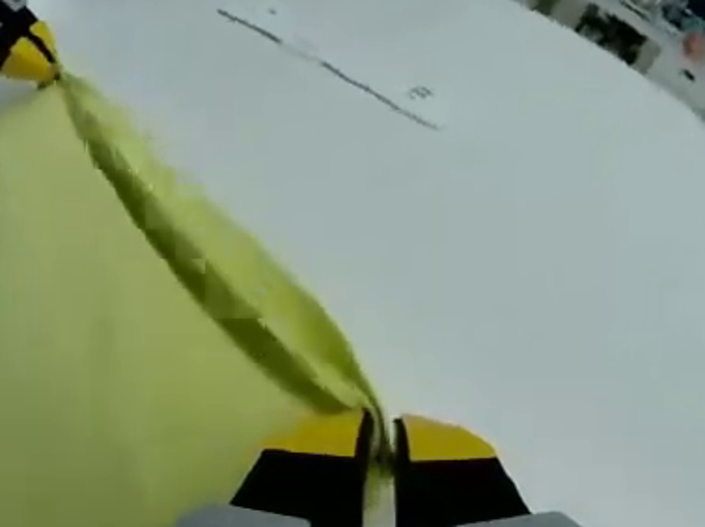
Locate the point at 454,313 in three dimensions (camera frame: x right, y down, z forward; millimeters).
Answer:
(46, 23, 174)

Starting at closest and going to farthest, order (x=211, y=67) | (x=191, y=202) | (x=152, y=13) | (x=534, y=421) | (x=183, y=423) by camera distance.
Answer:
(x=183, y=423) → (x=534, y=421) → (x=191, y=202) → (x=211, y=67) → (x=152, y=13)

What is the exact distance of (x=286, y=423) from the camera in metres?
0.121

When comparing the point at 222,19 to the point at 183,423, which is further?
the point at 222,19

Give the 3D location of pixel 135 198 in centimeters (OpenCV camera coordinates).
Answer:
(-10.4, -2.9, 16.7)

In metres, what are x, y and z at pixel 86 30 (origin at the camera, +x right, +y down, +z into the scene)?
(-0.294, -0.242, 0.299)

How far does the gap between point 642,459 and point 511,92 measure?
0.326 meters

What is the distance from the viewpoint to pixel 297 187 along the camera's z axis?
205mm

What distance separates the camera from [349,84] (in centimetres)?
28.1

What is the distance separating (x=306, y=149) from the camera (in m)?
0.225

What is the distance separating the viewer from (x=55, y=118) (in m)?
0.202

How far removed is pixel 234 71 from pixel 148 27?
0.505 feet

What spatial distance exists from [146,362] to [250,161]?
0.128m

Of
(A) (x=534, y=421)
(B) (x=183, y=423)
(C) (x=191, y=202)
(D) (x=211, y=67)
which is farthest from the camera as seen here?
(D) (x=211, y=67)

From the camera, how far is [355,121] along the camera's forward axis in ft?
0.820

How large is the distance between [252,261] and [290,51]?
0.239 meters

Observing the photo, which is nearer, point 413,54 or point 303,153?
point 303,153

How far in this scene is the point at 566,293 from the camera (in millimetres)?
191

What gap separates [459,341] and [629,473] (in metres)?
0.109

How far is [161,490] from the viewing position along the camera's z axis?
104 mm

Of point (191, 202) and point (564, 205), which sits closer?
point (191, 202)

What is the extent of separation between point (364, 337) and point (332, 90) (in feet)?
0.641

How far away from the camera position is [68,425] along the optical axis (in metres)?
0.108
